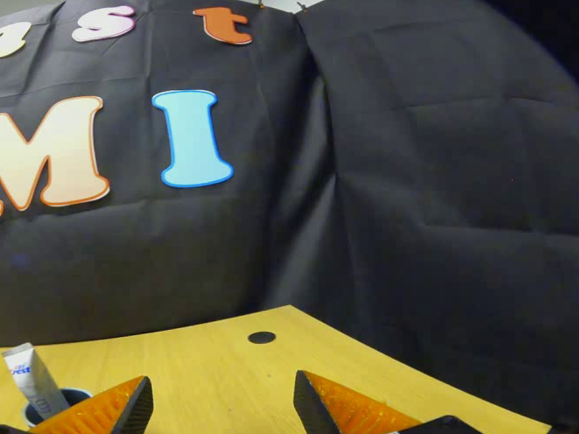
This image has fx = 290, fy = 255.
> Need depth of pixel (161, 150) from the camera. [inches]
23.1 inches.
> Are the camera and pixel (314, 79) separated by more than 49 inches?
No.
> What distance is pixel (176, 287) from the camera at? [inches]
22.8 inches.
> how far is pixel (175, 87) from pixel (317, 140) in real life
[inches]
17.0 inches.
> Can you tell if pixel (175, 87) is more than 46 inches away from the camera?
No.
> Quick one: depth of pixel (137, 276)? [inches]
20.9 inches.
